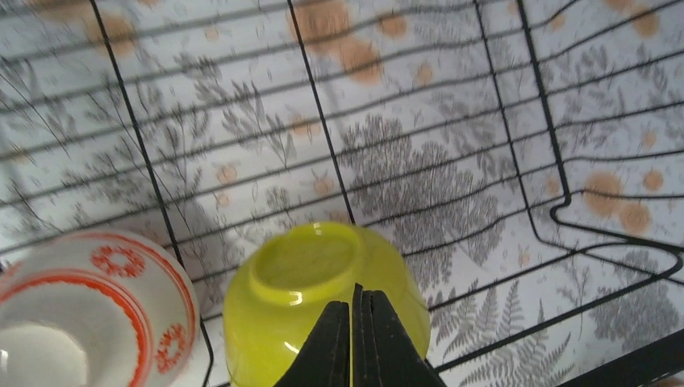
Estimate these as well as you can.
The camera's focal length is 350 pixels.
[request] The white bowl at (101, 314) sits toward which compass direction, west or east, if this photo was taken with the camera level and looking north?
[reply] west
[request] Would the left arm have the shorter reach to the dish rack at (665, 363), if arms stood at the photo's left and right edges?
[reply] no
